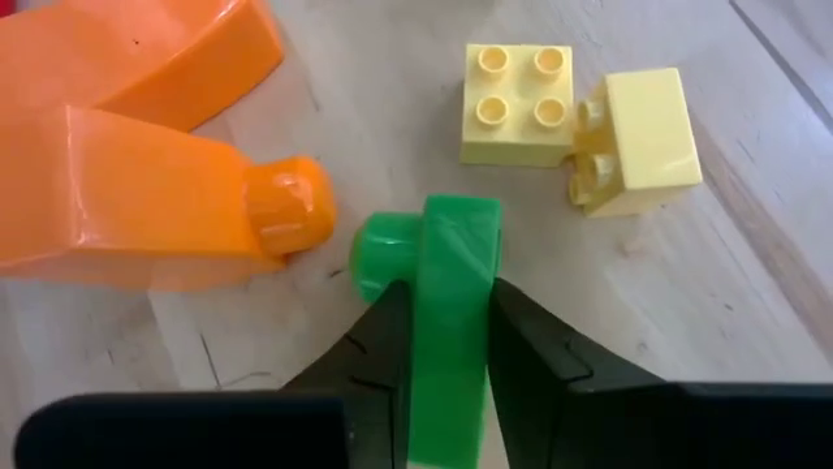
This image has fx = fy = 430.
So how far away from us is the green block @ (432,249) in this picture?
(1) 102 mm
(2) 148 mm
1

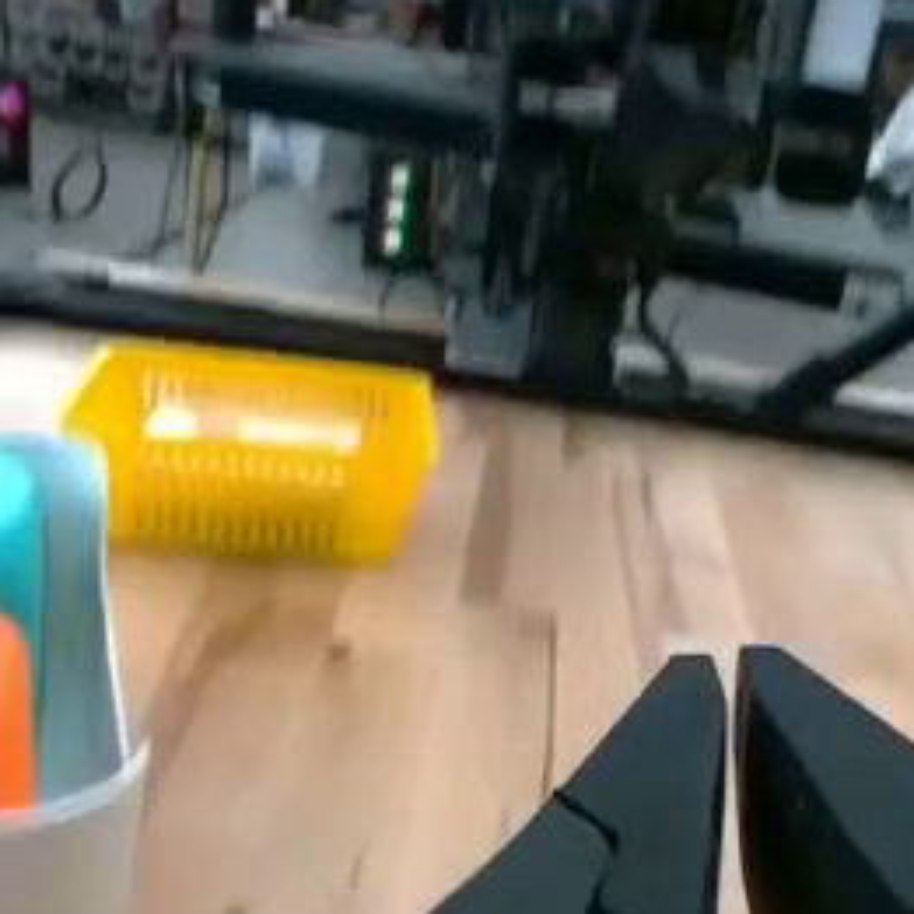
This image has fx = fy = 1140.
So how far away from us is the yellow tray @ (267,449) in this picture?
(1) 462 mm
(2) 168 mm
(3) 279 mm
1

